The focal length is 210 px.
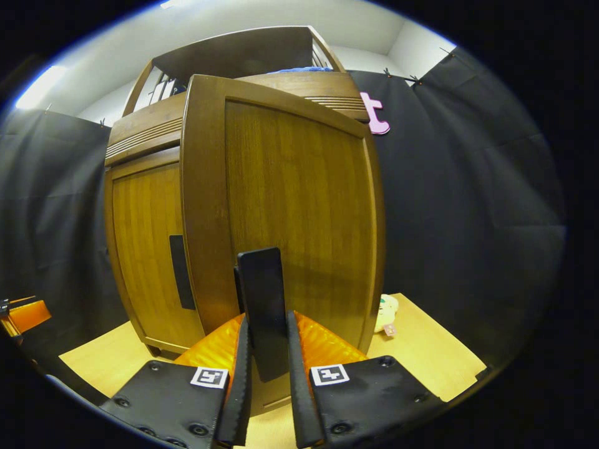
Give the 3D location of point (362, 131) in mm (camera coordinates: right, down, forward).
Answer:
(112, -176, 291)

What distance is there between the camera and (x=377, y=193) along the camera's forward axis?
1.019 feet

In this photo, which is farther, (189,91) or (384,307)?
(384,307)

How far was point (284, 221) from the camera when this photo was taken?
185 millimetres

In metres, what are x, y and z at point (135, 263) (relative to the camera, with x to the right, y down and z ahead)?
(-0.342, 0.094, 0.309)

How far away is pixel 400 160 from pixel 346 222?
0.842 meters

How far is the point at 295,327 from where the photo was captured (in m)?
0.117

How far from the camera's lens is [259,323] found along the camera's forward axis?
11.7 centimetres

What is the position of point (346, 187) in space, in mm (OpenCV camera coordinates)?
(64, -55, 257)

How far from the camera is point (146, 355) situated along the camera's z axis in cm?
32.9

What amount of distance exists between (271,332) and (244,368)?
0.052 m

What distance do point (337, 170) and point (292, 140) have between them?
78mm

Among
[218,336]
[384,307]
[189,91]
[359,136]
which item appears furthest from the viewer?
[384,307]

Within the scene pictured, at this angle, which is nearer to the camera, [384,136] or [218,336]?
[218,336]

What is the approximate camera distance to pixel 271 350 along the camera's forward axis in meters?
0.119

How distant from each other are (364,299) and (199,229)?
28.8 centimetres

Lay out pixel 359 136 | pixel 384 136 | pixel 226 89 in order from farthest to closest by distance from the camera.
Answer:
pixel 384 136, pixel 359 136, pixel 226 89

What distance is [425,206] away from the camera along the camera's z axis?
0.859m

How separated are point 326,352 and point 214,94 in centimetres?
24.1

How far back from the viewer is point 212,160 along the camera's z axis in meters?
0.141

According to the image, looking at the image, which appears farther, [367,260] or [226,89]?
[367,260]

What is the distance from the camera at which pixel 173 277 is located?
0.315 meters

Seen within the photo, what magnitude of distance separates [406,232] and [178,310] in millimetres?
973
